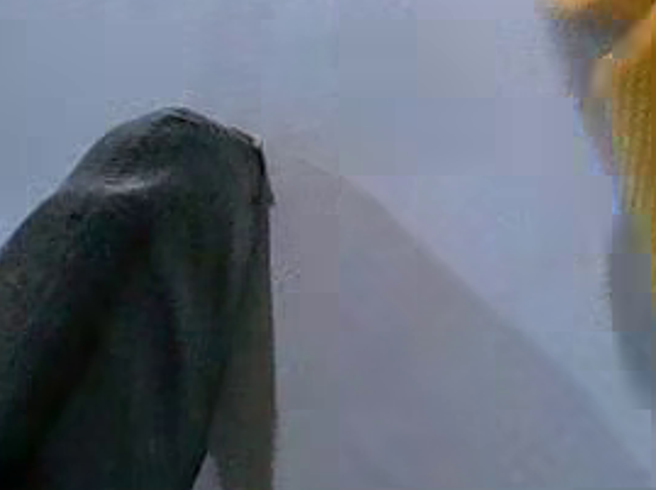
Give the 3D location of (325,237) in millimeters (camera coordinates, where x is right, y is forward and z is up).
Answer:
(0, 106, 1)

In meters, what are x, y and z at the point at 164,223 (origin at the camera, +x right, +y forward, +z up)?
(-0.012, 0.079, 0.002)

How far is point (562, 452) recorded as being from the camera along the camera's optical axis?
0.334 ft

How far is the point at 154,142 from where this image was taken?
8.6cm

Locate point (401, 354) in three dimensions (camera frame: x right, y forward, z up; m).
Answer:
(0.008, 0.104, -0.011)

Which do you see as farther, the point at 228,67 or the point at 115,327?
the point at 228,67

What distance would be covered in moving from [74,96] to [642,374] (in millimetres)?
63

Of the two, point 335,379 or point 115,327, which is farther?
point 335,379

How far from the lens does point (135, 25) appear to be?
0.109 m

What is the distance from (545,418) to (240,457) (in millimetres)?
31

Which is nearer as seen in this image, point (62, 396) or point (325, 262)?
point (62, 396)

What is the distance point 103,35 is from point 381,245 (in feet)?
0.117

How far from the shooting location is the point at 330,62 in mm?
107

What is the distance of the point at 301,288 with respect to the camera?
0.347 feet

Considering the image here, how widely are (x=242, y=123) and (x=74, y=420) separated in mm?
47

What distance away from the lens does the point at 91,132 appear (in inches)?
3.95

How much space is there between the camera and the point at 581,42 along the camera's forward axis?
96 mm

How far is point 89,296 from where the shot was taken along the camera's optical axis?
2.76 inches

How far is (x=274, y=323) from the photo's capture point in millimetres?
105

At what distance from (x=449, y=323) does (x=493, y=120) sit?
0.021m
